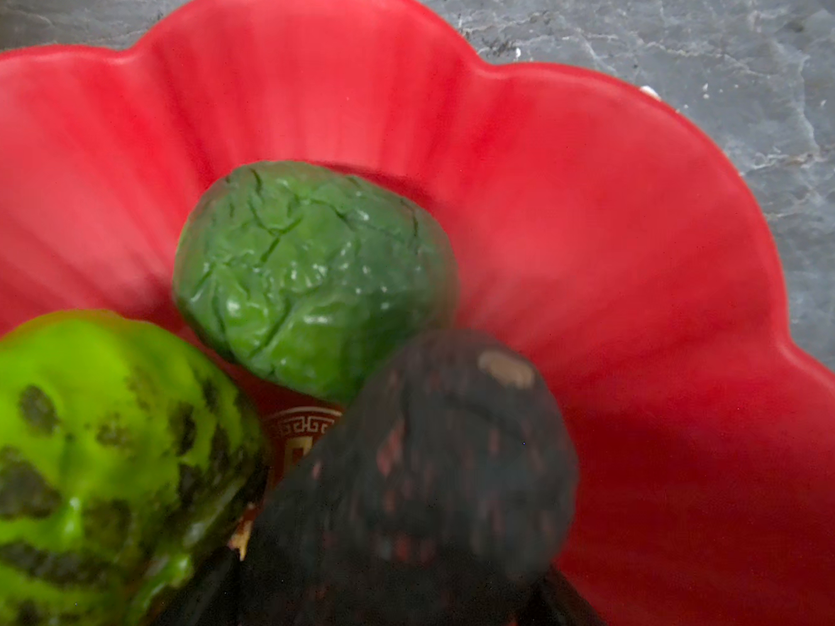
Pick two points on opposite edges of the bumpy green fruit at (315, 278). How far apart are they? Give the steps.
True span ≈ 4.9 cm
Edge pixels: (272, 380), (359, 178)
Span in pixels = √((359 − 272)² + (380 − 178)²) = 220 px
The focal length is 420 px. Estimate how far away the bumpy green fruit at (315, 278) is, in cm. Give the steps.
Depth = focal length × true span ÷ span in pixels = 420 × 4.9 ÷ 220 = 9.4 cm
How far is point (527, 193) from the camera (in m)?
0.122
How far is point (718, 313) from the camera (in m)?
0.103
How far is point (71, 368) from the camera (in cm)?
7.2
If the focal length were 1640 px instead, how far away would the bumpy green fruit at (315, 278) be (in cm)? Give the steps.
Depth = focal length × true span ÷ span in pixels = 1640 × 4.9 ÷ 220 = 36.5 cm
